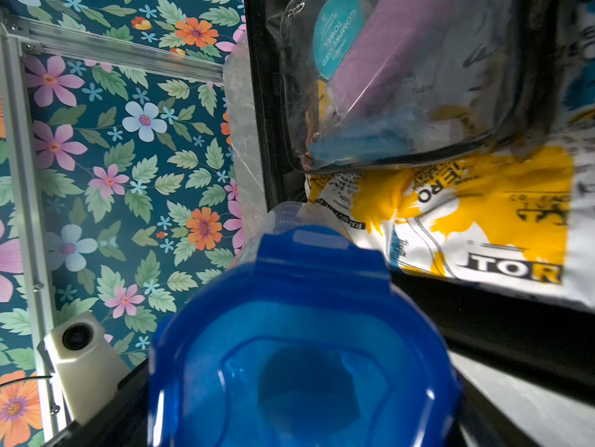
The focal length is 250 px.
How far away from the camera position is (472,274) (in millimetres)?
162

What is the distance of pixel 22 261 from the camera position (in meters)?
0.442

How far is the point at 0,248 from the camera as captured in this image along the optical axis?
450 mm

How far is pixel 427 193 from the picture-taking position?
0.611 feet

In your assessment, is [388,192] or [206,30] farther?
[206,30]

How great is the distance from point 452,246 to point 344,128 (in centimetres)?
11.3

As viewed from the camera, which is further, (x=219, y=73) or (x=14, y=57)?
(x=219, y=73)

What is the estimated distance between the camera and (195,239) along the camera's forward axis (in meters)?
0.652

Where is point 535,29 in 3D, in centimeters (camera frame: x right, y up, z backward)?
(11.5, 8.8, -11.9)

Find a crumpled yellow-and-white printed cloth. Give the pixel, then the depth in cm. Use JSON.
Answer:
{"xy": [464, 216], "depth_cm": 16.5}

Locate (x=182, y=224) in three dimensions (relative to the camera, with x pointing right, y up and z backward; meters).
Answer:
(-0.292, 0.000, -0.634)

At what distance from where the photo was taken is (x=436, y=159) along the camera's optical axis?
0.494 feet

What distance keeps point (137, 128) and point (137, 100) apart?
2.40 inches

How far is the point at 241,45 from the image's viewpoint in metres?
0.527

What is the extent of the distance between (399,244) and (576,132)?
0.381 feet

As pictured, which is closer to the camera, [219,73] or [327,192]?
[327,192]

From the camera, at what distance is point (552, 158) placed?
5.21 inches

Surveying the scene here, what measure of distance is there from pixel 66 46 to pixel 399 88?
2.215 feet
